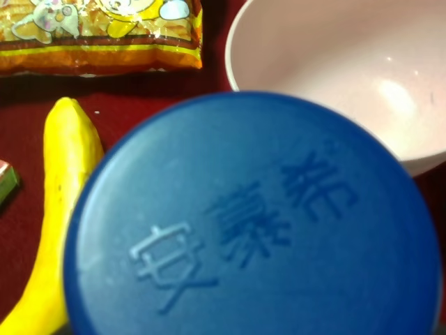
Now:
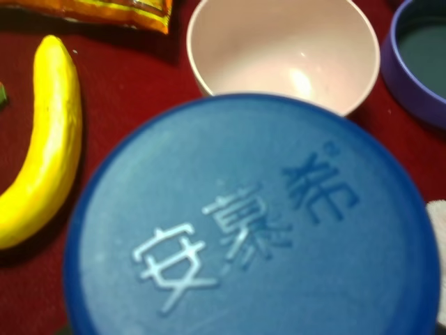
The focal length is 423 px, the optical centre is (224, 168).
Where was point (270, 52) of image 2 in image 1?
[339, 66]
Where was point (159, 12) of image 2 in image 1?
[188, 43]
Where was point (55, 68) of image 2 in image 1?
[68, 135]
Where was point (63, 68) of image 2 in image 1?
[78, 133]
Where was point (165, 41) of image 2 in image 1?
[200, 79]
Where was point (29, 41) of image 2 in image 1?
[42, 109]
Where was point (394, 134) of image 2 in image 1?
out of view
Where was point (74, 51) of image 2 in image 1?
[96, 112]
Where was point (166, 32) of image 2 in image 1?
[199, 66]
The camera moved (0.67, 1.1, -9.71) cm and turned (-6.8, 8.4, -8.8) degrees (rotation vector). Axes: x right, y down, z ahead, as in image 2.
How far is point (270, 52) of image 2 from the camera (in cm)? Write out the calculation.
Match in image 1: (339, 66)
Lens distortion: small
Without the rotation = (339, 66) rotated by (6.8, -8.4, 8.8) degrees = (295, 30)
Parallax in x = 295 - 270 = 25 px
Pixels from centre = 295 - 224 = 71 px
Depth = (focal length × move right - pixels from centre × move ahead) / parallax = (423 × 0.67 - 71 × (-9.71)) / 25 = (283.41 - (-689.41)) / 25 = 972.82 / 25 = 38.9 cm
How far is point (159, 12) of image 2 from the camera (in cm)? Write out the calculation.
Match in image 1: (188, 43)
Lens distortion: small
Without the rotation = (188, 43) rotated by (6.8, -8.4, 8.8) degrees = (147, -26)
Parallax in y = -26 - 12 = -38 px
Pixels from centre = -26 - 168 = -194 px
Depth = (focal length × move down - pixels from centre × move ahead) / parallax = (423 × 1.1 - (-194) × (-9.71)) / (-38) = (465.3 - 1883.74) / (-38) = -1418.44 / (-38) = 37.3 cm
